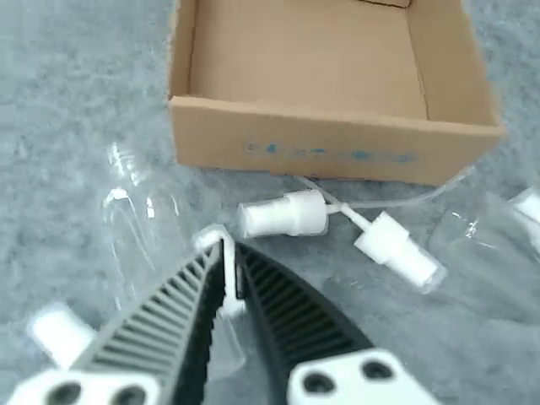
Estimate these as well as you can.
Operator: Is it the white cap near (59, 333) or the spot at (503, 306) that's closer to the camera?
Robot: The white cap near (59, 333).
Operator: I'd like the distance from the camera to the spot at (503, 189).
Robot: About 20.3 centimeters.
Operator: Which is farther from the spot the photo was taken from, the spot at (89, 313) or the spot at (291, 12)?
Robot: The spot at (291, 12).
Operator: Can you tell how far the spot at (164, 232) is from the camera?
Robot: About 17.7 centimeters.
